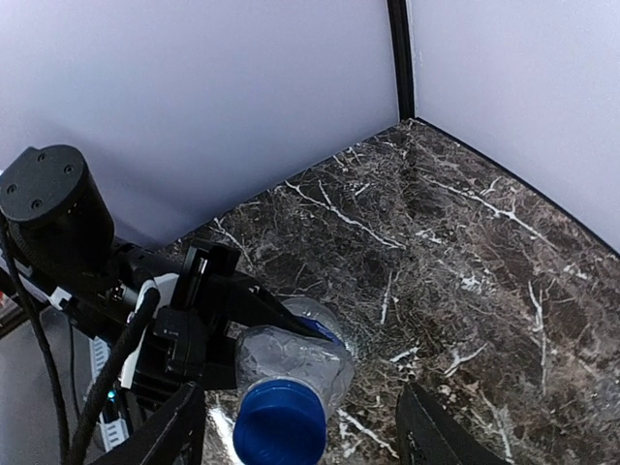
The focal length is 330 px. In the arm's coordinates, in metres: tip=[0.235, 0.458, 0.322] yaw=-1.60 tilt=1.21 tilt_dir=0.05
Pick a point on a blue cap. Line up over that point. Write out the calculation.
Blue cap: at (279, 426)
Spot straight below the gripper: (302, 402)
Error right in the image ~ -0.008 m
Error up in the image ~ -0.007 m
Image right, in the arm's axes = (cos(yaw), sin(yaw)) = (cos(-1.60), sin(-1.60)) = (-0.029, -1.000)
Image up, in the arm's axes = (-sin(yaw), cos(yaw)) = (1.000, -0.029)
Move = error right * image right + error up * image up = -0.008 * (-0.029, -1.000) + (-0.007) * (1.000, -0.029) = (-0.007, 0.008) m
Goal = tip + move = (0.235, 0.458) + (-0.007, 0.008) = (0.228, 0.466) m
Length of the move = sqrt((-0.007)**2 + 0.008**2) = 0.011 m
Lined up to begin with (within 0.02 m)? 0.011 < 0.02, so yes
